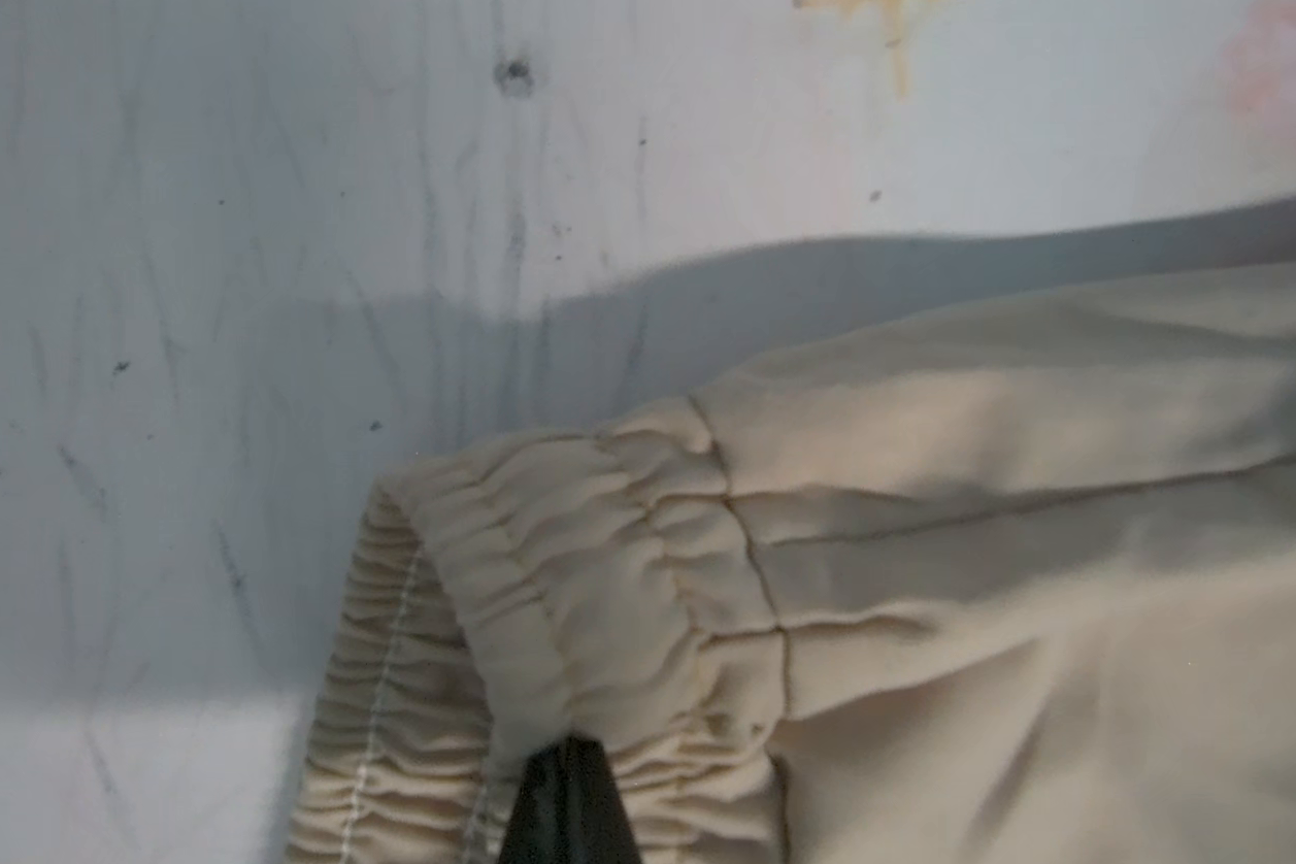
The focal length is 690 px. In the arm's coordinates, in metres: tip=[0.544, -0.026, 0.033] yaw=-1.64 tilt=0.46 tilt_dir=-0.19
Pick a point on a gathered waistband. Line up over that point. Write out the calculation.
Gathered waistband: pixel (563, 603)
Where the gripper would land: (549, 698)
Gap right in the picture ≈ 0.000 m
Gap up in the picture ≈ 0.022 m
Picture right, in the arm's axes = (cos(yaw), sin(yaw)) = (cos(-1.64), sin(-1.64)) = (-0.069, -0.998)
Picture up, in the arm's axes = (-sin(yaw), cos(yaw)) = (0.998, -0.069)
Move = gap right × picture right + gap up × picture up = 0.000 × (-0.069, -0.998) + 0.022 × (0.998, -0.069) = (0.022, -0.002) m
Goal = tip + move = (0.544, -0.026) + (0.022, -0.002) = (0.566, -0.028) m
Distance to move = √(0.022² + (-0.002)²) = 0.022 m
Lined up before the move (within 0.02 m)? 0.022 ≥ 0.02, so no
